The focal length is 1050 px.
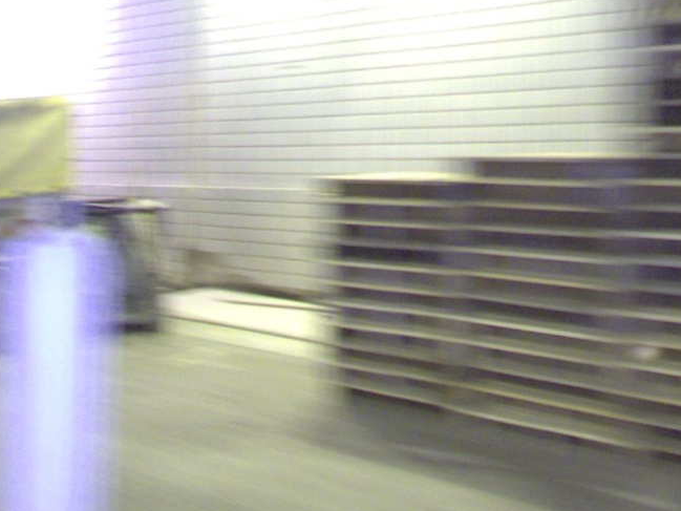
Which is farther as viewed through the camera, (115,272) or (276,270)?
(276,270)

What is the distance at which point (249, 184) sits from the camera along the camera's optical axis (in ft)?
33.2

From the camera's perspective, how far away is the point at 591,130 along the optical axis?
7.18 m

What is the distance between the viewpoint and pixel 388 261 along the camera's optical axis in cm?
602

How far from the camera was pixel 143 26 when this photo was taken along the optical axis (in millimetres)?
11355

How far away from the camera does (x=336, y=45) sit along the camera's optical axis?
29.9 feet

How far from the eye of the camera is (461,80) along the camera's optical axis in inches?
317

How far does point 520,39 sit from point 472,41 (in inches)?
18.5

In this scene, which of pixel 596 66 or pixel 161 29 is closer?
pixel 596 66

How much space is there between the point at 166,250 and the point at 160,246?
0.38 metres

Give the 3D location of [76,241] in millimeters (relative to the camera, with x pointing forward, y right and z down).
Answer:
(8914, -2085, -127)

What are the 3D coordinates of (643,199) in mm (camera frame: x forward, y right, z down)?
(4853, 1442, -250)

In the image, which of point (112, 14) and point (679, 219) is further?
point (112, 14)

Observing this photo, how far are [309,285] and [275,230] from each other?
2.13 feet

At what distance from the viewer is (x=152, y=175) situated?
437 inches

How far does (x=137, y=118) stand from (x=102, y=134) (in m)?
0.72

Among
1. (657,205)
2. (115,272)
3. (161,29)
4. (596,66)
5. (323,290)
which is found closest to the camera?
(657,205)

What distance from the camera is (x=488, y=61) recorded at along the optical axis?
784 cm

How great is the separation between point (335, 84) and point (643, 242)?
196 inches

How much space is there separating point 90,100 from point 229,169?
2.59 metres

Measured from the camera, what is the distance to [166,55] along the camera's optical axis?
1104 cm

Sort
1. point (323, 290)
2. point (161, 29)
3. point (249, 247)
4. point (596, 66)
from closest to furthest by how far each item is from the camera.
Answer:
point (596, 66)
point (323, 290)
point (249, 247)
point (161, 29)

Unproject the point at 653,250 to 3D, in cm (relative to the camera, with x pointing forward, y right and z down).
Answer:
(484, 148, -1)
